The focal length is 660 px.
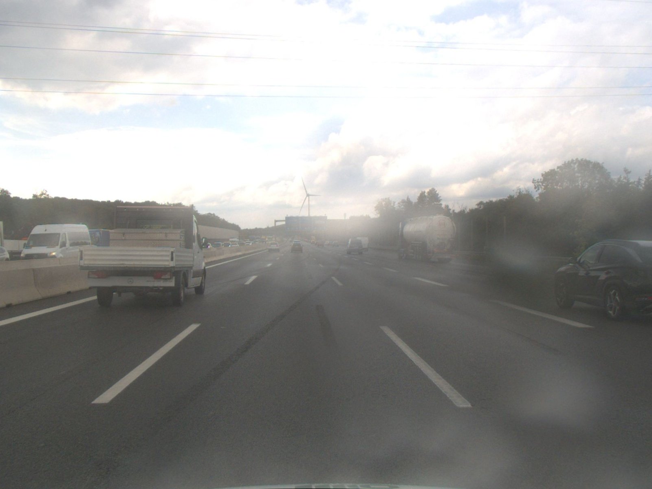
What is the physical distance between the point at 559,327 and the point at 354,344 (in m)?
4.74

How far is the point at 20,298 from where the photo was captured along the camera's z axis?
15.7m

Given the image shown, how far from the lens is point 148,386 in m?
6.95

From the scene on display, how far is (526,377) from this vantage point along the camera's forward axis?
7636 millimetres

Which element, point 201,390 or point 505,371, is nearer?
point 201,390

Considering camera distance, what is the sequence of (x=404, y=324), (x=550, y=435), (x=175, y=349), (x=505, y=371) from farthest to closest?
(x=404, y=324) → (x=175, y=349) → (x=505, y=371) → (x=550, y=435)

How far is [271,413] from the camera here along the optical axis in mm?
5991

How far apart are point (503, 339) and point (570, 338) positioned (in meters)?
1.14

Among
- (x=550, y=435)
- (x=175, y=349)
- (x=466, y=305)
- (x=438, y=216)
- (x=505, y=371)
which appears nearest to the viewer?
(x=550, y=435)

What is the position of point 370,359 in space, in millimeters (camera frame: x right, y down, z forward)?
(593, 1459, 8812)

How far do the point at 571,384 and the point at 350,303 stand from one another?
9.77 m

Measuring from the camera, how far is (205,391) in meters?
6.76

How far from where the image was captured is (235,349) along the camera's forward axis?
31.0 ft

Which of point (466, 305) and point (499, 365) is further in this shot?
point (466, 305)

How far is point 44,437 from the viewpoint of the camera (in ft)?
16.9

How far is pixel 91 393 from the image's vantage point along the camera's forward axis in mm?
6605

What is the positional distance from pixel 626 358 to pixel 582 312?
21.0 feet

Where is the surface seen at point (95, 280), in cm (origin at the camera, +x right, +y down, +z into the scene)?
(-461, 69, 1307)

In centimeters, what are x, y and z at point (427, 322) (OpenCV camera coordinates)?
(200, 146, 1304)

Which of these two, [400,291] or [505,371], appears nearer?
[505,371]

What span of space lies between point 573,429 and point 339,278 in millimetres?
23295

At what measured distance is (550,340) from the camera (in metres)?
10.8

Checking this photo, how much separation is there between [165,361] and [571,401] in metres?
4.90
